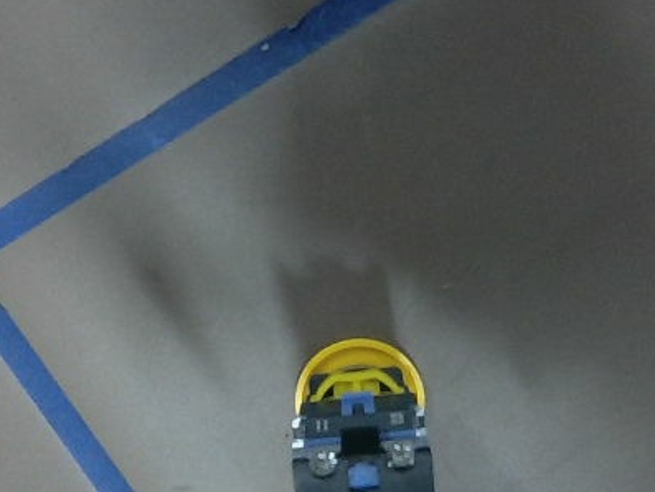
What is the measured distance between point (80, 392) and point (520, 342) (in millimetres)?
134

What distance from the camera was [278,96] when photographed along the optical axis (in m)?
0.217

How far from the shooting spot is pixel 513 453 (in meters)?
0.233

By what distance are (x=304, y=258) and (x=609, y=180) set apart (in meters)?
0.090

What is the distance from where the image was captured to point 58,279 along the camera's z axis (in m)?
0.226

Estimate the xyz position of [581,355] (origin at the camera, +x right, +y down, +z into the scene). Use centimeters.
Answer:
(7.6, 3.3, 22.8)

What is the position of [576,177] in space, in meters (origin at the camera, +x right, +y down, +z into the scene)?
(0.071, -0.019, 0.220)

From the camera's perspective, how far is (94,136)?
0.219 metres

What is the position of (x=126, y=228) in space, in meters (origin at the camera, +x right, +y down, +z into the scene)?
(-0.059, -0.005, 0.223)

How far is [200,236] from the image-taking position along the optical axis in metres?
0.223

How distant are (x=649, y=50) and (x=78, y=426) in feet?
0.654

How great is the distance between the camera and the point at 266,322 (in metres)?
0.227

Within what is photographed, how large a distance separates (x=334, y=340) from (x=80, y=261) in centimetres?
7.8

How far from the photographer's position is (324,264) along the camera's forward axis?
8.84 inches

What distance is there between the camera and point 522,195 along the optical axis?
0.221 metres

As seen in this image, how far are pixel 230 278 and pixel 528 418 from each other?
0.100 metres

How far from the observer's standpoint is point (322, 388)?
0.189 m
